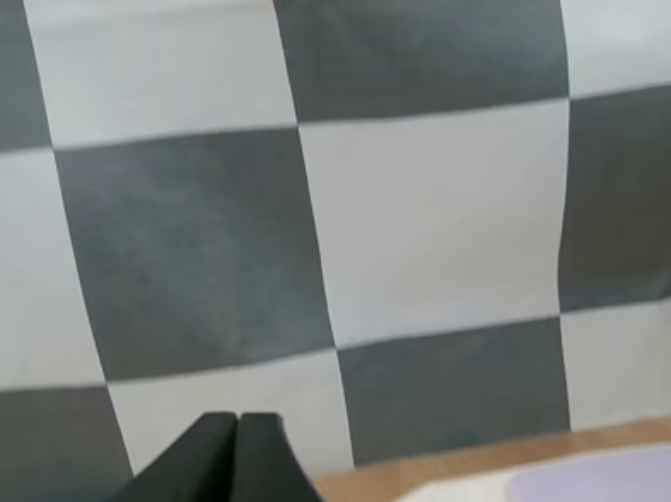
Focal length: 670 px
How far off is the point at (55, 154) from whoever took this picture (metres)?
About 0.402m from the camera.
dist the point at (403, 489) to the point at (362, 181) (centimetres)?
Somewhere around 19.3cm.
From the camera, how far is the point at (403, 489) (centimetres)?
Looks like 40.7cm.
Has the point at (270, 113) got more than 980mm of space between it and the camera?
nope
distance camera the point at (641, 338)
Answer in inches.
About 18.7in from the camera.
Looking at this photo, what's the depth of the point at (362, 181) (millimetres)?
Maybe 424mm.
